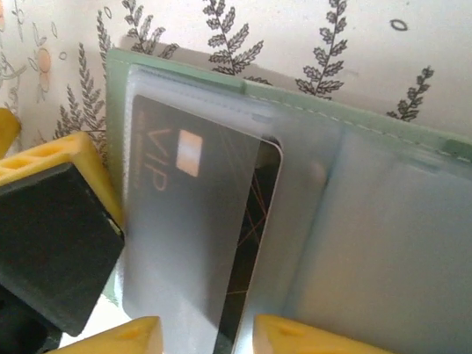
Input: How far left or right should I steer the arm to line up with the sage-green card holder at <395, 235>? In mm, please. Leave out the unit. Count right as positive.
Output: +36
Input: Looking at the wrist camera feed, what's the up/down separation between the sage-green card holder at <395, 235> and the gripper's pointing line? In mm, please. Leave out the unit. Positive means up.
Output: +37
